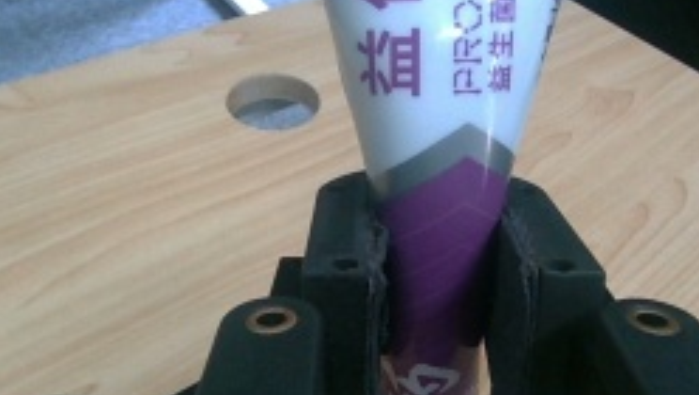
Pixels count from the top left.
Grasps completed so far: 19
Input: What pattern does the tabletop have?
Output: Light wood grain
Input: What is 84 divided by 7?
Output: 12
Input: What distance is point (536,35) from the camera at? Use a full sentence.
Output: In camera coordinates, point (536,35) has a depth of 3.2 inches.
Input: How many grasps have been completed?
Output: 19 grasps
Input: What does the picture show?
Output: A black gripper holds a white and purple tube above a wooden table with a round hole in it.
